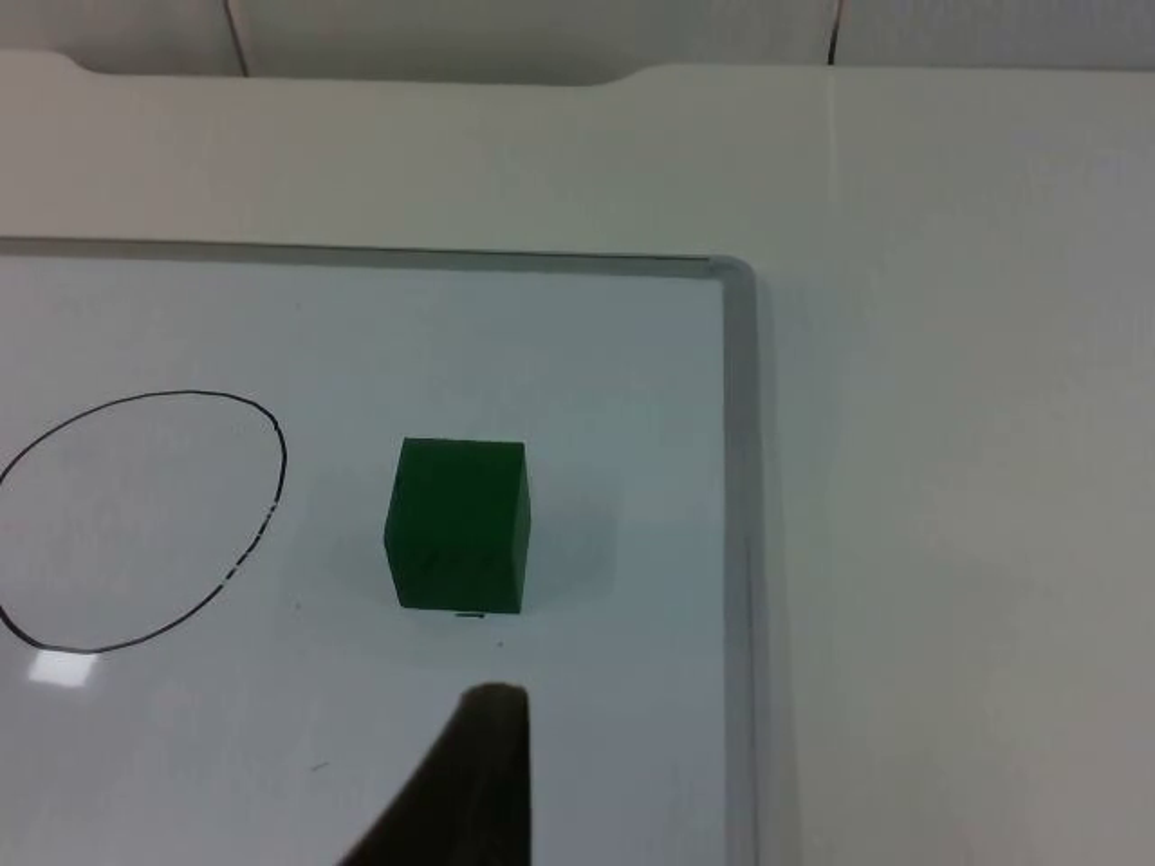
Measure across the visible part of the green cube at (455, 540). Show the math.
Physical size ≈ 6.8 cm
Edges: (453, 612), (460, 441)
Apparent size = sqrt((460 - 453)^2 + (612 - 441)^2) = 171 px
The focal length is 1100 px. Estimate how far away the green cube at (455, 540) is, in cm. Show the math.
Distance = focal length * physical size / apparent size = 1100 * 6.8 / 171 = 43.7 cm
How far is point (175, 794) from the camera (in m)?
0.39
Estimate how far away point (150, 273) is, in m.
0.58
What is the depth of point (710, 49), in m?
0.72
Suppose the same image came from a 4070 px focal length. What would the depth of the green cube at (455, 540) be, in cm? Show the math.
Distance = focal length * physical size / apparent size = 4070 * 6.8 / 171 = 161.8 cm
